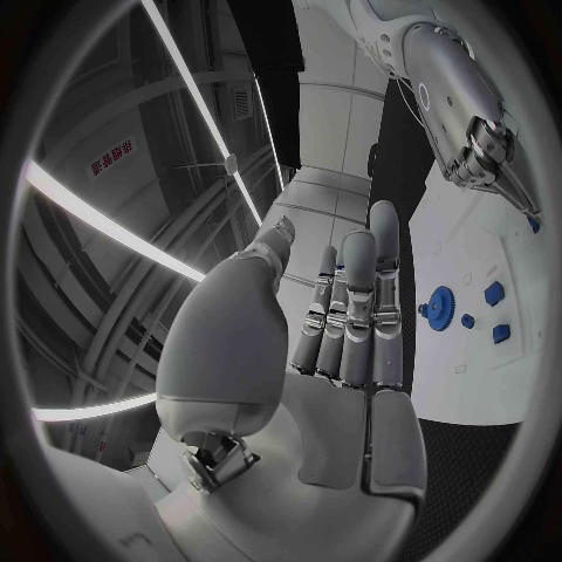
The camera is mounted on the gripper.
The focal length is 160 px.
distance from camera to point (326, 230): 1.78 metres
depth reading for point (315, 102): 1.35 metres
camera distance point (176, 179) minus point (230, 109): -0.65 metres
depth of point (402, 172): 0.43 metres
